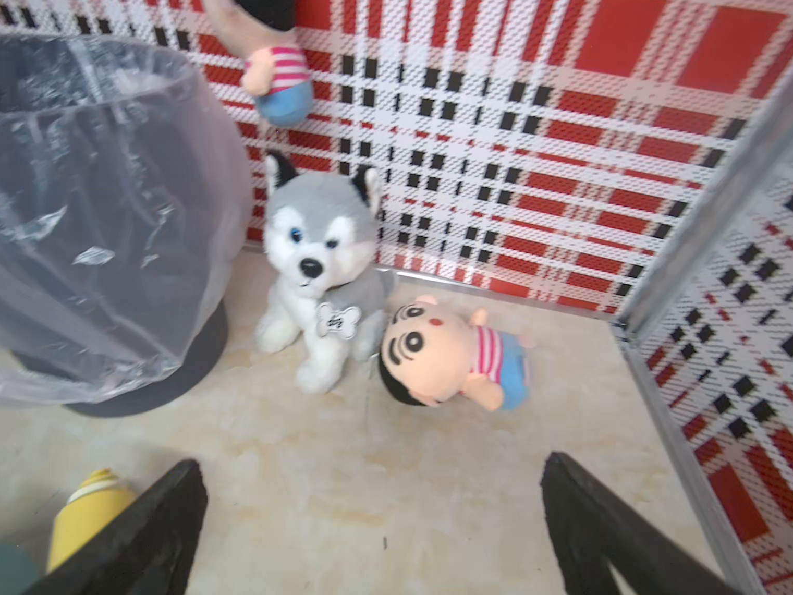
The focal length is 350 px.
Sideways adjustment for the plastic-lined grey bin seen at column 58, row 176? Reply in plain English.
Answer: For the plastic-lined grey bin seen at column 58, row 176: 175 mm to the left.
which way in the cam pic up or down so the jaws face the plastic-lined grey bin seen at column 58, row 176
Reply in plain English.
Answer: Go up.
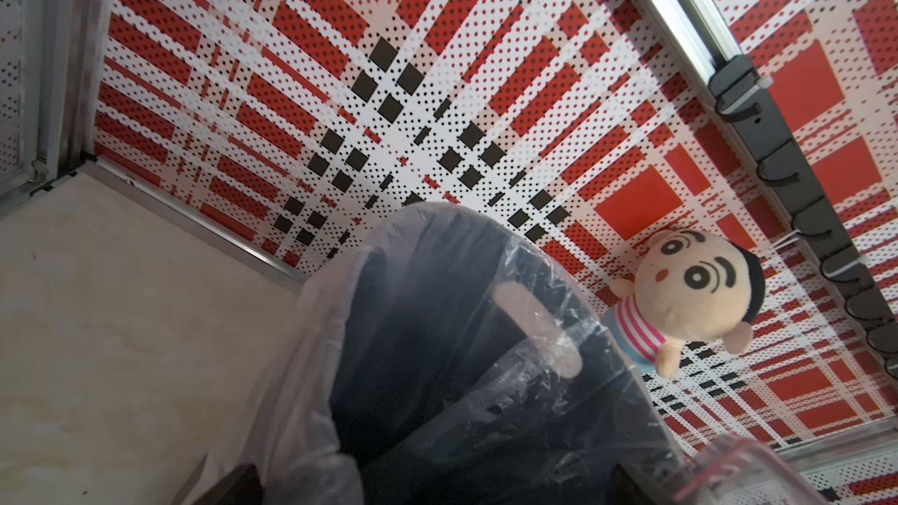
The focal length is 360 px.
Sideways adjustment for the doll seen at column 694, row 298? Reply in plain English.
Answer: For the doll seen at column 694, row 298: 261 mm to the right.
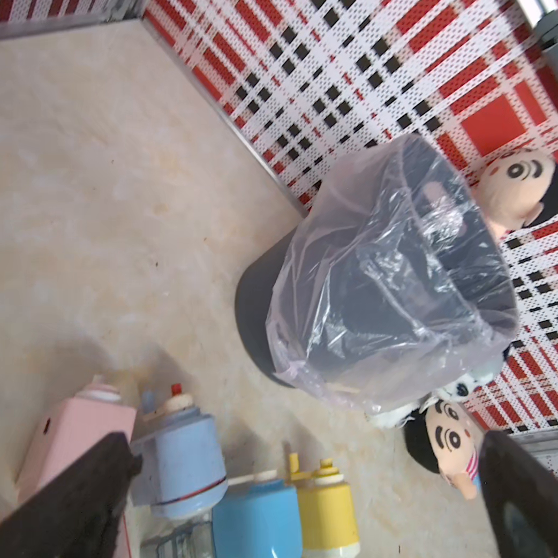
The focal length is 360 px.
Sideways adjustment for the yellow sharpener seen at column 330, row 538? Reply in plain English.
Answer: For the yellow sharpener seen at column 330, row 538: 29 mm to the right.
